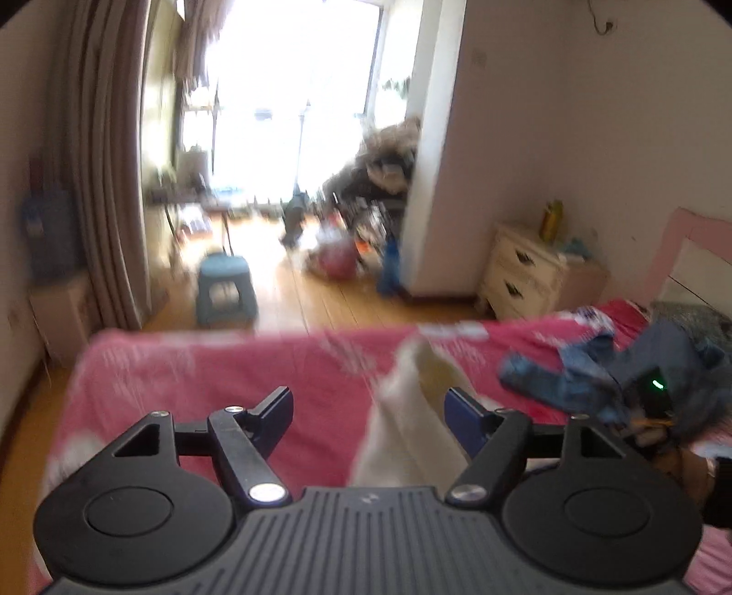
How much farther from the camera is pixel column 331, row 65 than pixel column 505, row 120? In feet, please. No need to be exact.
Approx. 3 ft
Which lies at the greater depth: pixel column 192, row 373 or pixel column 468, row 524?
Pixel column 192, row 373
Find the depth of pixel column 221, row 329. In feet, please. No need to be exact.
Approx. 5 ft
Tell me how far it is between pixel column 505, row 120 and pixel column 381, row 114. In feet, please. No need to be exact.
Approx. 5 ft
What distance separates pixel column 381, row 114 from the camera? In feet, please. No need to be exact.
Approx. 8 ft
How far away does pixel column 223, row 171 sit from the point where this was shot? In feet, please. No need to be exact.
Approx. 9 ft
